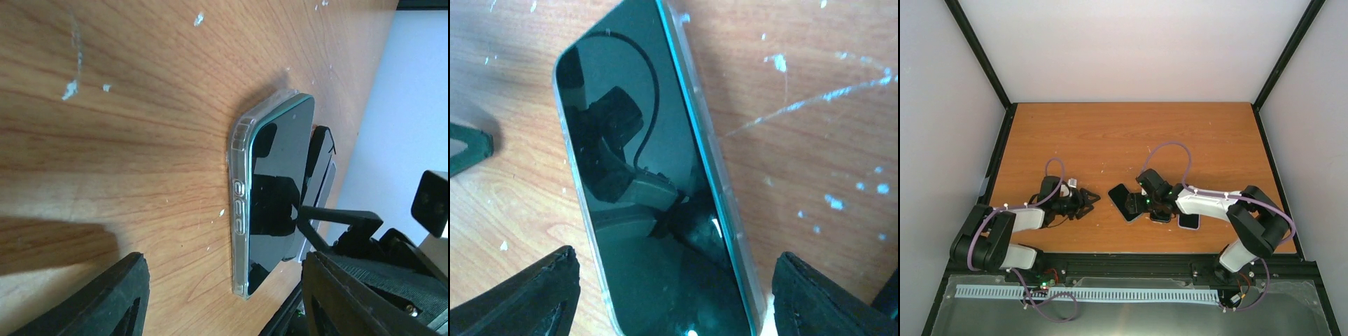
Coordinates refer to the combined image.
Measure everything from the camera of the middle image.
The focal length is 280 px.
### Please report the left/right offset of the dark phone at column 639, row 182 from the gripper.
0.6 inches to the left

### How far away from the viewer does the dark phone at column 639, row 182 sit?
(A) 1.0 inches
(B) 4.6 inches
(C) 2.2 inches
(B) 4.6 inches

